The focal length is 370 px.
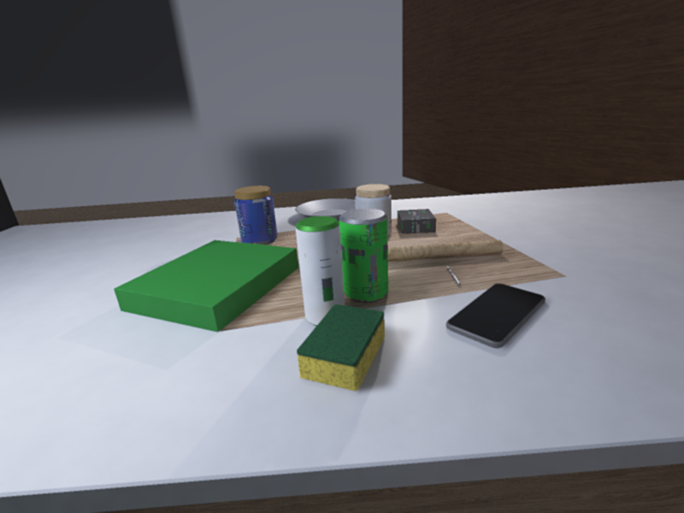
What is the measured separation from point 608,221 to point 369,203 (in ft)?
1.703

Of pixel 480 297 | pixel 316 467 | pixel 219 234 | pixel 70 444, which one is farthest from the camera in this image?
pixel 219 234

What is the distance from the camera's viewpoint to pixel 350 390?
1.191 ft

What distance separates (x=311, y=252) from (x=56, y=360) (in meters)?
0.330

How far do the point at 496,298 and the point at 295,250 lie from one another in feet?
1.073

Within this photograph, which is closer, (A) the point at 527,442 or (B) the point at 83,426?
(A) the point at 527,442

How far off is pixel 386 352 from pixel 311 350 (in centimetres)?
9.5

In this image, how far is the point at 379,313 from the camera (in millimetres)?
429

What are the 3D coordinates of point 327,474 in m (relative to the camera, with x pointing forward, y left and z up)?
(0.291, 0.011, -0.171)

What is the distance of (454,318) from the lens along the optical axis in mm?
460

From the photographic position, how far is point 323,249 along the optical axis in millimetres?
431

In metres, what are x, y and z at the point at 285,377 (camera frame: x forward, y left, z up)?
(0.389, 0.060, -0.127)

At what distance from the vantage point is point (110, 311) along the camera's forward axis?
547 mm

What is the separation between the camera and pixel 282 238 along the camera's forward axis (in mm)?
810

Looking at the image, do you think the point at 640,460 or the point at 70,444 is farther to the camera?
the point at 70,444

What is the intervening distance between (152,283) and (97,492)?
0.991 ft

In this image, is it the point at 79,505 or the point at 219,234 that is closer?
the point at 79,505

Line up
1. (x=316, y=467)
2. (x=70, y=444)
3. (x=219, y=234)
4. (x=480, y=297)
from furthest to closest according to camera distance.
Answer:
(x=219, y=234), (x=480, y=297), (x=70, y=444), (x=316, y=467)

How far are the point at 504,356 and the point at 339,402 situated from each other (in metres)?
0.186

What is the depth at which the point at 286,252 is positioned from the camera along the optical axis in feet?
2.044

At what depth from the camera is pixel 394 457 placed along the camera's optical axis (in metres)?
0.293

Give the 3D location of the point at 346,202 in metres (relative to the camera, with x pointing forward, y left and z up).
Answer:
(1.010, -0.013, 0.148)

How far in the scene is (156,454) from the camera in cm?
31.0
